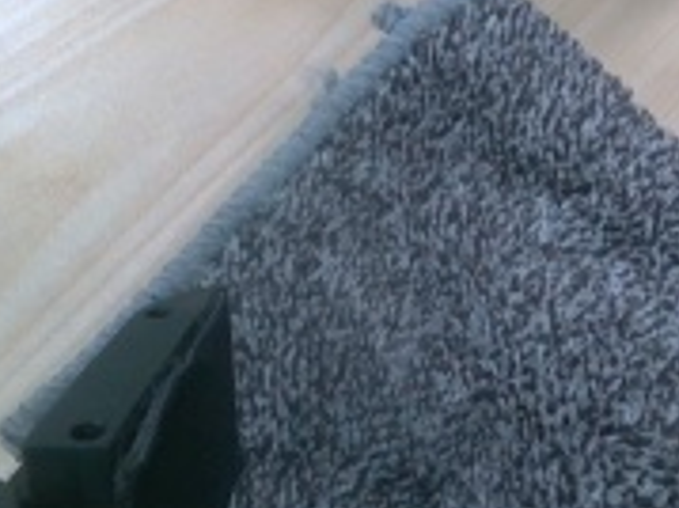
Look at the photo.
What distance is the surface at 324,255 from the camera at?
0.134 metres
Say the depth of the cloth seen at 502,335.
0.126 metres
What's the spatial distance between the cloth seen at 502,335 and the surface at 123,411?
0.069 metres
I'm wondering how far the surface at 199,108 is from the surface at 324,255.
0.062 metres
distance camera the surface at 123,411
0.073 metres
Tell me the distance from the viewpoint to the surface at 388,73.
0.143 metres
